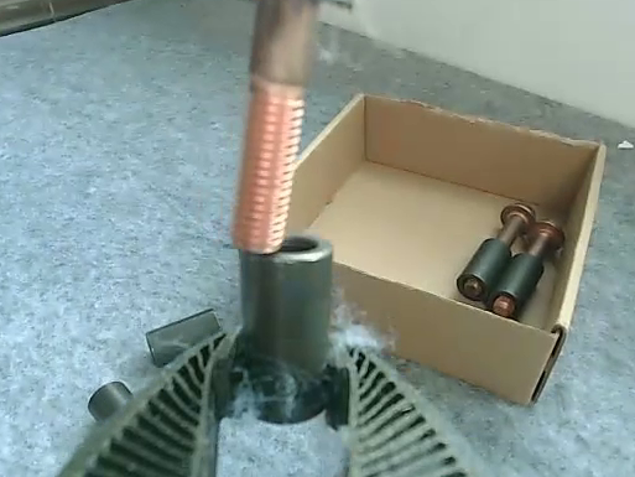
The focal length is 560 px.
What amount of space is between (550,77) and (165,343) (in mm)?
375

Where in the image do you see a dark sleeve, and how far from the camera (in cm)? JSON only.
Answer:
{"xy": [284, 295], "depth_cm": 10.5}

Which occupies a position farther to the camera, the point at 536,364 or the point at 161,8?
the point at 161,8

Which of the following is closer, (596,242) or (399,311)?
(399,311)

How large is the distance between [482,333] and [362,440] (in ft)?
0.507

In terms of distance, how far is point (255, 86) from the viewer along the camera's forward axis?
0.099 m

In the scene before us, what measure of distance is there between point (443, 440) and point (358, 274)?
15.7 cm

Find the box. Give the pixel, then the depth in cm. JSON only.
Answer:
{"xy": [402, 207], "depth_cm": 35.5}

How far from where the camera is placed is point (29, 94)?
48.6 cm

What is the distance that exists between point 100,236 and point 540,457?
26.8cm

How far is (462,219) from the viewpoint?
0.345 metres

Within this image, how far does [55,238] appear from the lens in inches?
13.44

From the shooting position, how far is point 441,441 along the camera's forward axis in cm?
9.1

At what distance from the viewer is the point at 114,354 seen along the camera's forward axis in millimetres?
275

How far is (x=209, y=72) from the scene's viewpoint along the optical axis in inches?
20.38

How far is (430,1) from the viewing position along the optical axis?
503 mm

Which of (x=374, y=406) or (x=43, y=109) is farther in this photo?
(x=43, y=109)

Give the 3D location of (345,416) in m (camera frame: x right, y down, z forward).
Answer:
(0.006, 0.035, 0.109)

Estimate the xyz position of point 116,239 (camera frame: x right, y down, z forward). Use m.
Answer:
(-0.122, 0.001, 0.340)
